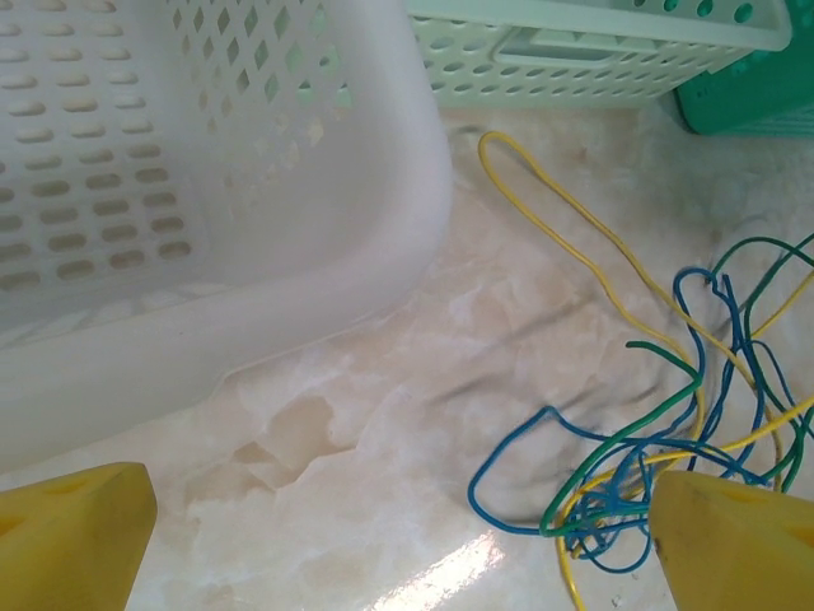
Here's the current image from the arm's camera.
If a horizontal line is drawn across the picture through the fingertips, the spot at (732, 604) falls below it.
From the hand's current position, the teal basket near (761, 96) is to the right.
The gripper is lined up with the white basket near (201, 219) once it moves 7.7 centimetres to the left and 1.9 centimetres up.
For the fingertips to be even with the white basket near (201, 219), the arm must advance 11.6 centimetres.
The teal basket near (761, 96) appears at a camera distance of 28.0 centimetres.
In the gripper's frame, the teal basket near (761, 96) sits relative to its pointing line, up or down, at 5.8 centimetres up.
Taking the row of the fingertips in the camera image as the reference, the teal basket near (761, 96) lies above it.
